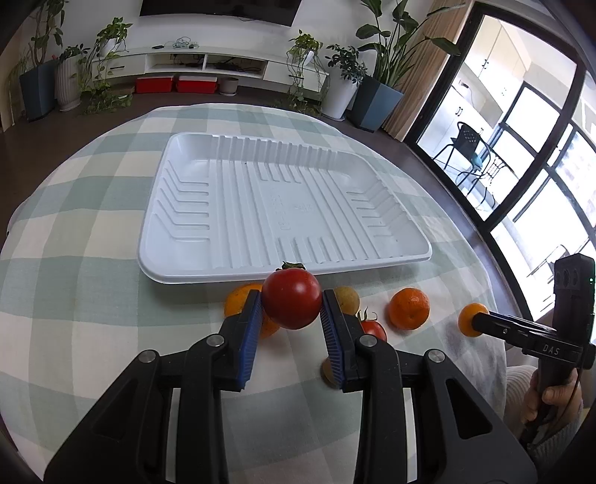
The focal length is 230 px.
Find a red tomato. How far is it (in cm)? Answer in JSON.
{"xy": [290, 293], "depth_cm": 10.4}
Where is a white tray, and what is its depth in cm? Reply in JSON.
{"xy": [237, 205], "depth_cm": 21.2}
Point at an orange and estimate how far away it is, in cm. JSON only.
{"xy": [408, 308], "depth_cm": 16.4}
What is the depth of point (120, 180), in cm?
18.2
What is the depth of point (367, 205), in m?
0.28
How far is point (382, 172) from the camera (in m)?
0.37
